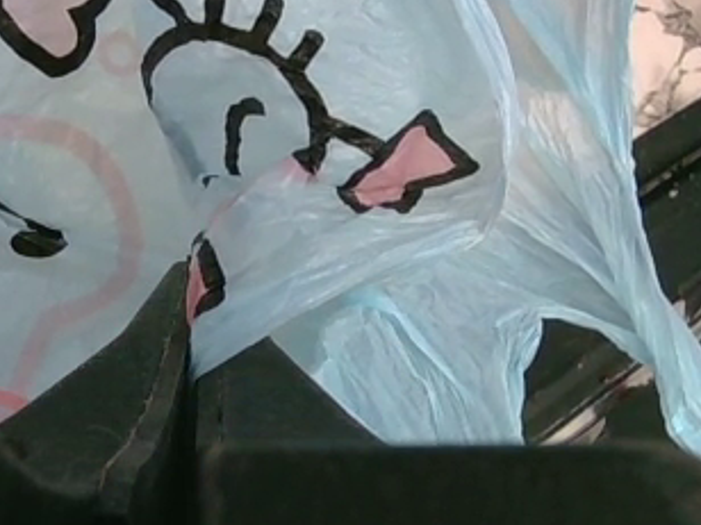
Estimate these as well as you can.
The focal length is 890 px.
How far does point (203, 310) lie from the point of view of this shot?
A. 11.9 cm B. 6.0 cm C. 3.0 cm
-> A
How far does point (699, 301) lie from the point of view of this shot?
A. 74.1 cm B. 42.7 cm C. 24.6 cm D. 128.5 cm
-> B
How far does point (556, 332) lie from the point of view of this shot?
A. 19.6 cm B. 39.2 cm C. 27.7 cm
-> B
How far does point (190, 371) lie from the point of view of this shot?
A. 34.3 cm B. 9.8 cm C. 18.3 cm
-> B
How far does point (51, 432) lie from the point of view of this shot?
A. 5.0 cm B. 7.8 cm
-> B
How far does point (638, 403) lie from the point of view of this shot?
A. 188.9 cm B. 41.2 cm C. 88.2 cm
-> B
